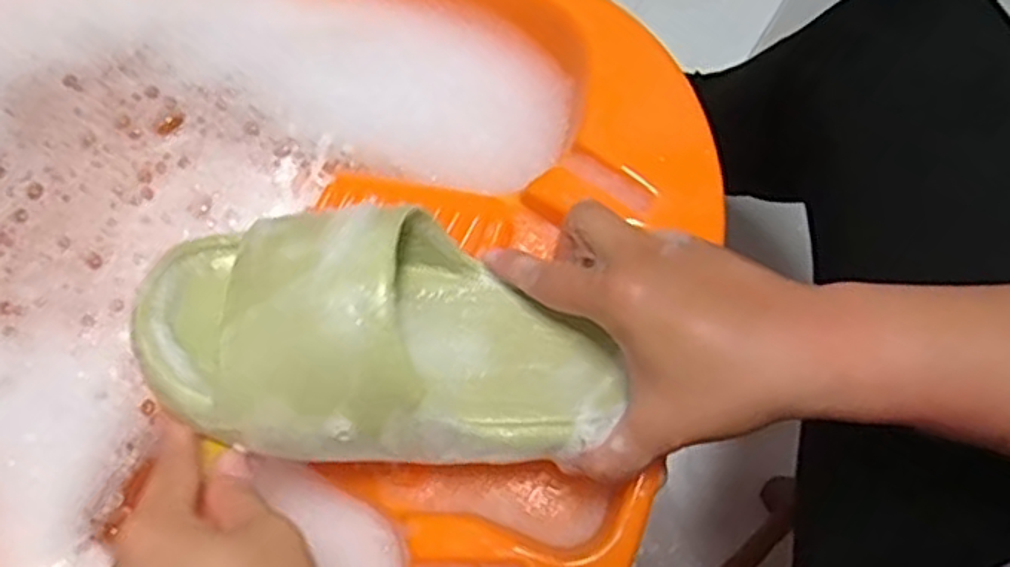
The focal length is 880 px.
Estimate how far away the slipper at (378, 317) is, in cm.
38.1
